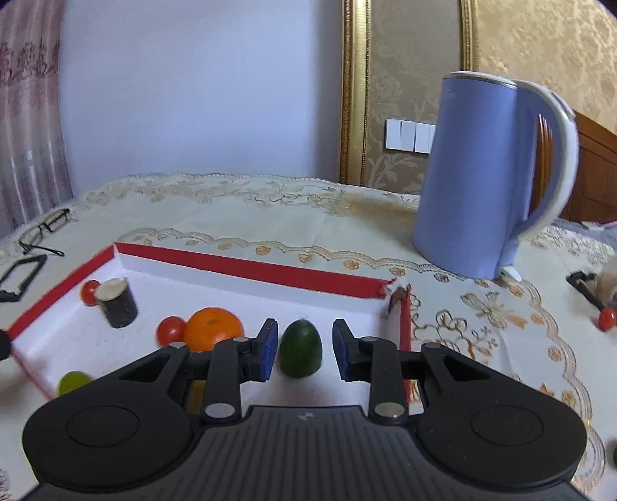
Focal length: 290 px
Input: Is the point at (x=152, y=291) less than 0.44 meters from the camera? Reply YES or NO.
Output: YES
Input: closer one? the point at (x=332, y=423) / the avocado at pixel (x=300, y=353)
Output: the point at (x=332, y=423)
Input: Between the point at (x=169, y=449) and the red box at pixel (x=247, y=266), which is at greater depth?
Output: the red box at pixel (x=247, y=266)
